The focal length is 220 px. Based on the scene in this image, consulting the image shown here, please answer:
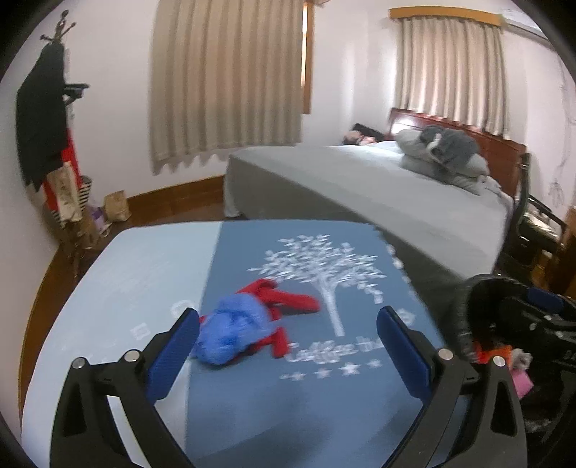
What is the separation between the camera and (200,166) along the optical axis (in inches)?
74.75

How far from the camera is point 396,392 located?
0.171 m

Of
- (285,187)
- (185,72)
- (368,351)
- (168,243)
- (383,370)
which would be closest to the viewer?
(383,370)

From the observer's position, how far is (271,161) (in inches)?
47.92

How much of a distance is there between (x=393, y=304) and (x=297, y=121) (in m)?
2.311

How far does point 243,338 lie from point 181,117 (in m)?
1.977

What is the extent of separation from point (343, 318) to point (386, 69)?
127.80 inches

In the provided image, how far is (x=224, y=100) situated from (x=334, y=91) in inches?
57.46

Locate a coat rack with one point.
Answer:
[47,119]

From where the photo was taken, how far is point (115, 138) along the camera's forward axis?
129.4cm

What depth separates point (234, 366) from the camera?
0.203 meters

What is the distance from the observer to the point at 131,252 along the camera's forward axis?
35.6 cm

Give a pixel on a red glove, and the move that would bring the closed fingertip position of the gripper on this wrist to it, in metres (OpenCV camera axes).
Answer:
(288, 299), offset (0.001, 0.028, 0.123)

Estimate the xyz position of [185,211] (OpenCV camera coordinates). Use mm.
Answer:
(-906, -301, 1794)

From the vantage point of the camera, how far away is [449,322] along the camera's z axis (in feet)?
0.770

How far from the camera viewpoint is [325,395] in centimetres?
17.7

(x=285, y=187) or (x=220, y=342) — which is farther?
(x=285, y=187)

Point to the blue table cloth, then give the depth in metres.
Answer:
[288, 389], 0.184 metres

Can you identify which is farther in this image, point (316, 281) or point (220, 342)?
point (316, 281)

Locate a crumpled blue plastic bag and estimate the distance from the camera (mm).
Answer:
(234, 333), 181 mm

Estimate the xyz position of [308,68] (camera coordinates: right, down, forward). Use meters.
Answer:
(0.232, -2.006, 1.909)
